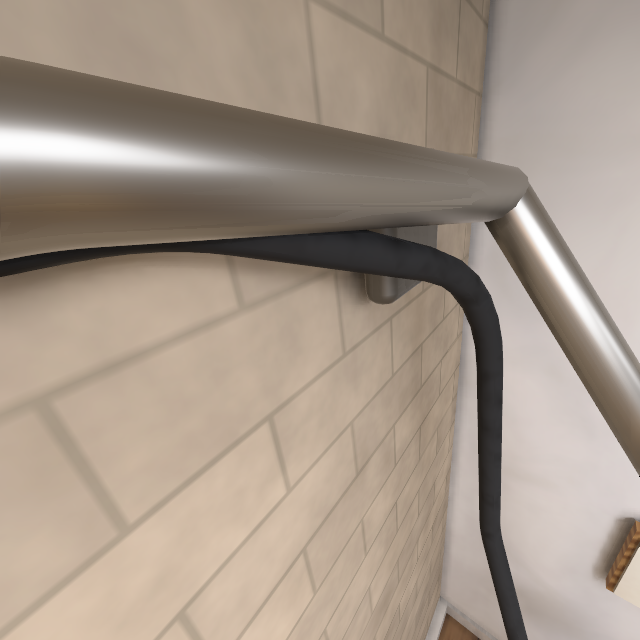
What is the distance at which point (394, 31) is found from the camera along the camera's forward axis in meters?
0.406

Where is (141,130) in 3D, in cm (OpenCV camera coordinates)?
(-6.1, -6.4, 9.6)

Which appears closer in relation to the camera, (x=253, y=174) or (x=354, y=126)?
(x=253, y=174)

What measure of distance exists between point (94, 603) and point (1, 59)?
13.77 inches

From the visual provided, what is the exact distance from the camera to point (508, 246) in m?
0.328

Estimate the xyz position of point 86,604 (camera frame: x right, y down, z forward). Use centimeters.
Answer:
(-18.5, 22.5, 22.4)

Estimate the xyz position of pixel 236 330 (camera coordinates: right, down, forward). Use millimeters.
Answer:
(-85, 11, 287)

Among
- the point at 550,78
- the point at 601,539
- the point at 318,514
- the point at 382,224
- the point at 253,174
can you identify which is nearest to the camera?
the point at 253,174

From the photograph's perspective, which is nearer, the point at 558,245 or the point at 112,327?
the point at 112,327

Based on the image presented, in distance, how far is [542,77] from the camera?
0.670 m

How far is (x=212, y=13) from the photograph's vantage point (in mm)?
221

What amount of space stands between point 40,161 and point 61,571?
0.284 meters

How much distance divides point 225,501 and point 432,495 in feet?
3.580

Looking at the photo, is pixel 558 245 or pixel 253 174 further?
pixel 558 245

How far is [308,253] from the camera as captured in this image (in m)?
0.194

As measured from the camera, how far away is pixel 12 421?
0.174m

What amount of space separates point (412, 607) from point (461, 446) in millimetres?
700

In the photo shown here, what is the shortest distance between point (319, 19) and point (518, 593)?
7.080 feet

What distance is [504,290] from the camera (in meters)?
0.894

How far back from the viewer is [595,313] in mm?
306

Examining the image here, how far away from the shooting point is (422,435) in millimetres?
866

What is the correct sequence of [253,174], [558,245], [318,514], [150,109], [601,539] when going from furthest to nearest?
[601,539] → [318,514] → [558,245] → [253,174] → [150,109]

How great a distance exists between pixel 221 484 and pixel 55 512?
0.140 m
